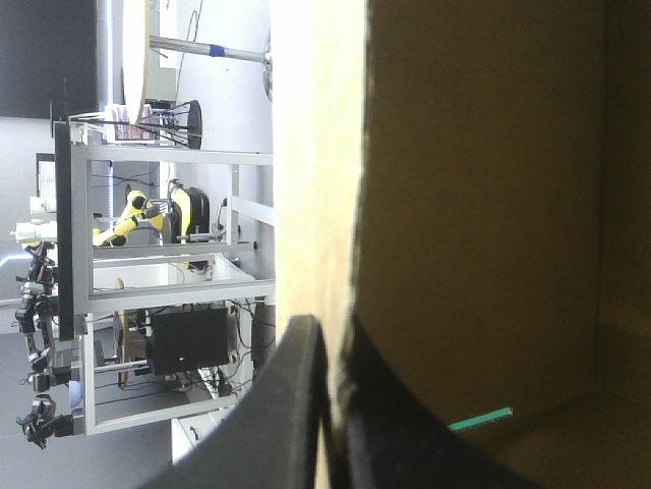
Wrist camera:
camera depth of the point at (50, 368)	350 cm
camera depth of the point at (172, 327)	387 cm
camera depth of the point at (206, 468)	6 cm
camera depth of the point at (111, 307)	264 cm
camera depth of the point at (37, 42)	483 cm
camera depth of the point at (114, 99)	518 cm
